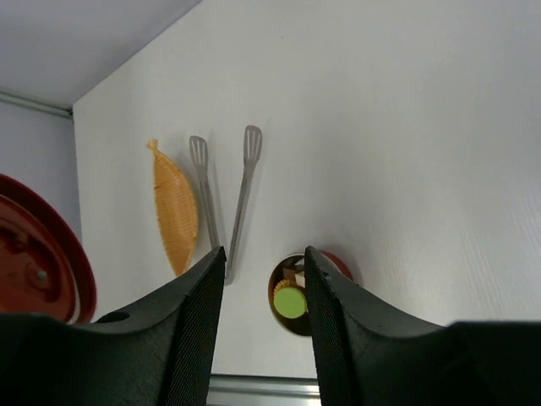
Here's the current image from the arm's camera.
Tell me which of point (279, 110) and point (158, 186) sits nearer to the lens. In this photo, of point (279, 110) and point (158, 186), the one closer to the camera is point (279, 110).
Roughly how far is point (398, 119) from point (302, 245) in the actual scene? The real-world distance between point (398, 119) and point (302, 245) is approximately 0.221 metres.
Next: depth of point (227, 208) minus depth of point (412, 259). Relative to point (412, 259), point (227, 208) is further back by 0.171 metres.
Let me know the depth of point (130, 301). Looking through the camera, point (130, 301) is about 0.727 metres away.
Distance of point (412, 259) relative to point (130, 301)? A string stretched from point (130, 301) to point (412, 259) would measure 0.598 metres.
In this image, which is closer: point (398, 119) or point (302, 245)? For point (398, 119) versus point (302, 245), closer to the camera is point (398, 119).
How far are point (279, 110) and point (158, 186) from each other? The distance separating point (279, 110) and point (158, 186) is roughly 0.283 metres.
